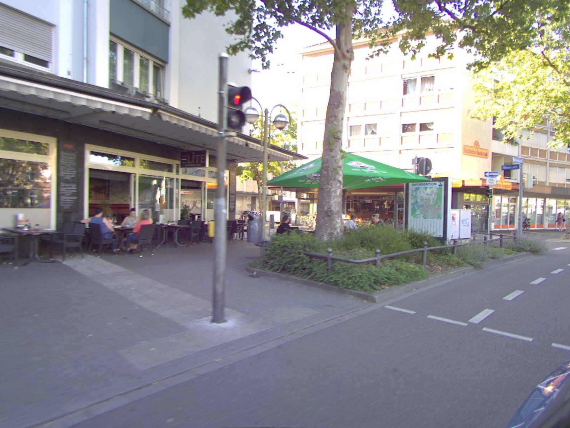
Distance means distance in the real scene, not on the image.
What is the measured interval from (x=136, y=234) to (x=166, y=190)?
31449 mm

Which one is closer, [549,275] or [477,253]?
[549,275]

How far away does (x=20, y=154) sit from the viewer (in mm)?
8219

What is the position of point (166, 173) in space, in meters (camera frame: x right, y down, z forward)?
(-4.35, -1.43, 12.71)

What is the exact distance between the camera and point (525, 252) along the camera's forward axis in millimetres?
12208

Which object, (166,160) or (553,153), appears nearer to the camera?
(166,160)

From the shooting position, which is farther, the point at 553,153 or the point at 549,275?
the point at 553,153

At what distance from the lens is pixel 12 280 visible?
617 centimetres

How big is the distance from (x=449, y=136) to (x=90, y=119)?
80.2 feet

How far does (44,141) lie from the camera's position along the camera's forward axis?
8.67 m

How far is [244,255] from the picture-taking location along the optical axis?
1022 cm

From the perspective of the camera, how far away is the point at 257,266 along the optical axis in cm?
798

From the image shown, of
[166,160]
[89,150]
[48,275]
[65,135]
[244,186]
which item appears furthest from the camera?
[244,186]

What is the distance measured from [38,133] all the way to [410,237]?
32.7 feet

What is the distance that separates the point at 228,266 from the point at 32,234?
502cm

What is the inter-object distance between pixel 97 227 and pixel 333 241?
602cm

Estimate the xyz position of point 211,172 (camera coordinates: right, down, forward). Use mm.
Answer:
(-3364, -1797, 15862)

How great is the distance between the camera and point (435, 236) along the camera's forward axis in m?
11.6

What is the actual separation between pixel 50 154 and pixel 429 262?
9.79m

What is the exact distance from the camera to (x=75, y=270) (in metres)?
7.24

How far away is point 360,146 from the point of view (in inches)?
1140

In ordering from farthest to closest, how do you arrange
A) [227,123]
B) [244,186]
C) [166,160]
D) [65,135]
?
[244,186] > [166,160] > [65,135] > [227,123]

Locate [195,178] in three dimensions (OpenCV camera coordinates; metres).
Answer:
(-3.68, -1.41, 14.30)
